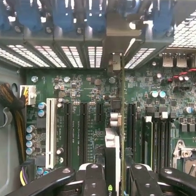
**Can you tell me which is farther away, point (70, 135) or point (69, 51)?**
point (70, 135)

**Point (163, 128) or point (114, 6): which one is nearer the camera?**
point (114, 6)

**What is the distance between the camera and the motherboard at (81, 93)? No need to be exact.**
~22 cm

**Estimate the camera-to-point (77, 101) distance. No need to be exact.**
~22 cm

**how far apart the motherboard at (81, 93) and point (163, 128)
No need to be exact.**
~12 cm

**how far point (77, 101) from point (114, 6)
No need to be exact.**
~14 cm

